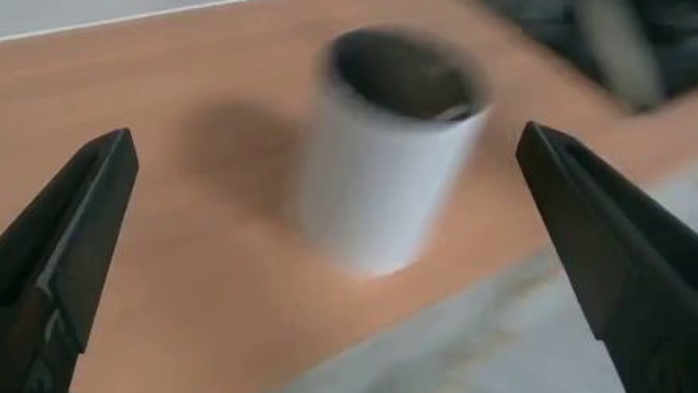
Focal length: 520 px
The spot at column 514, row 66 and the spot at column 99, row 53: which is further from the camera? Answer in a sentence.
The spot at column 514, row 66 is further away.

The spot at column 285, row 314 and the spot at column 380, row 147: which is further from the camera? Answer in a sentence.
The spot at column 285, row 314 is further away.

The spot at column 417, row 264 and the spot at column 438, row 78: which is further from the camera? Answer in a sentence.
The spot at column 417, row 264 is further away.

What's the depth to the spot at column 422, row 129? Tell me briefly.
About 41.1 centimetres from the camera.

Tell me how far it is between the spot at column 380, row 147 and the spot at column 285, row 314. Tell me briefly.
Close to 19.1 centimetres.

